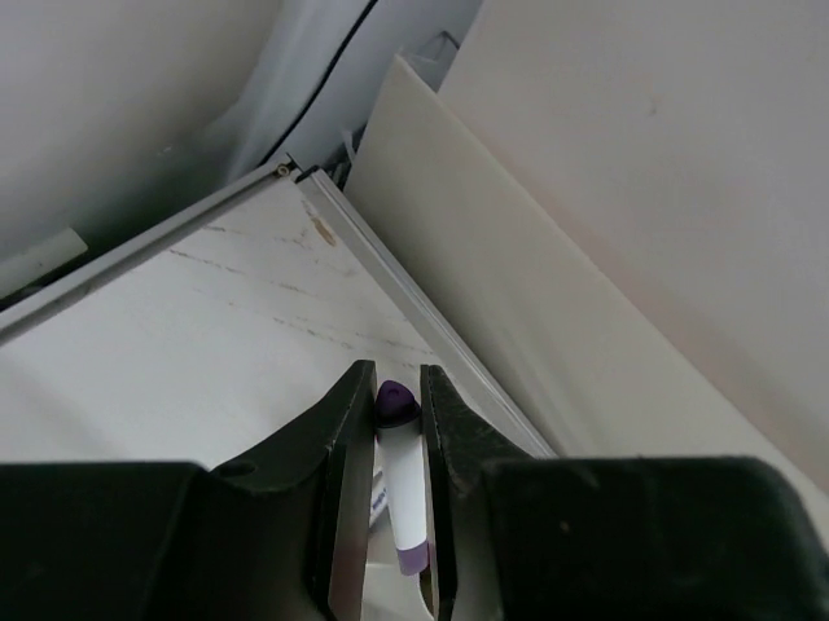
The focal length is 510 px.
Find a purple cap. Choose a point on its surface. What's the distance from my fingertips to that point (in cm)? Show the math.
Where the fingertips would meet: at (398, 373), depth: about 14.9 cm
Purple cap: at (395, 406), depth: about 14.2 cm
Forward = object depth - fingertip depth = 14.2 - 14.9 = -0.7 cm
Right of the fingertips: about 0.0 cm
Down from the fingertips: about 0.9 cm
Straight-line distance = sqrt(forward^2 + right^2 + down^2) = sqrt((-0.7)^2 + 0.0^2 + 0.9^2) = 1.1 cm
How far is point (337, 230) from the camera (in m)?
0.480
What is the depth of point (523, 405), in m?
0.552
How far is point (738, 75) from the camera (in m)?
0.281
